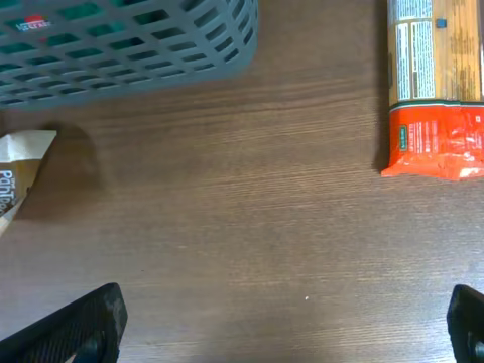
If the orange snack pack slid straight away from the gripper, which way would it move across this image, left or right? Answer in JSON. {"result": "right"}
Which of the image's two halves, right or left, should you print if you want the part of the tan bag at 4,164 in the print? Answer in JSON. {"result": "left"}
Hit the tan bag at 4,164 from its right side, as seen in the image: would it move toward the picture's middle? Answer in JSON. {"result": "no"}
